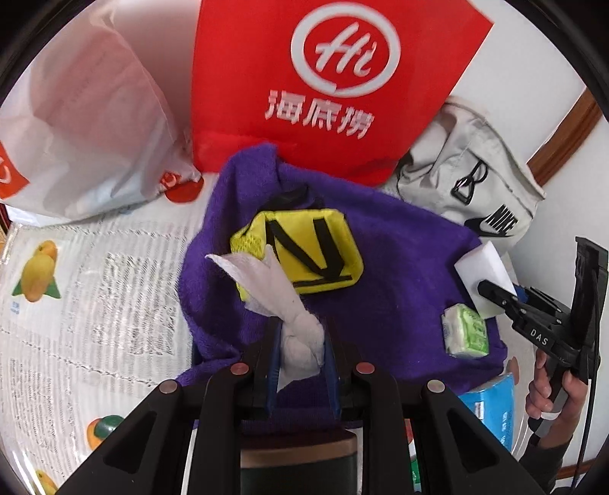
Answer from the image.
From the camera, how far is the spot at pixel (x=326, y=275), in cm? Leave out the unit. 18.3
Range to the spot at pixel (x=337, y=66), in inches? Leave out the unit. 5.1
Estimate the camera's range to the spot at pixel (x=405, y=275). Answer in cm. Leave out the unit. 23.3
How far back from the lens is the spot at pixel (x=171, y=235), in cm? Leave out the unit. 18.0
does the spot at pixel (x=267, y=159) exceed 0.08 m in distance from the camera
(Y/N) Y
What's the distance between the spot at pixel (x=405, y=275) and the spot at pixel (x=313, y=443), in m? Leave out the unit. 0.192
